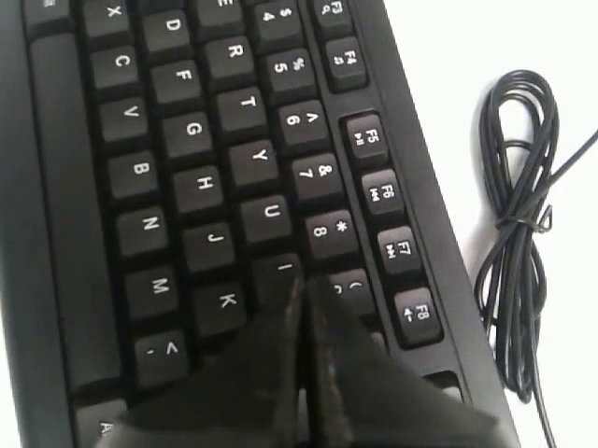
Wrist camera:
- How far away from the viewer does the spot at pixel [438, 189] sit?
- 14.7cm
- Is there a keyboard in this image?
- yes
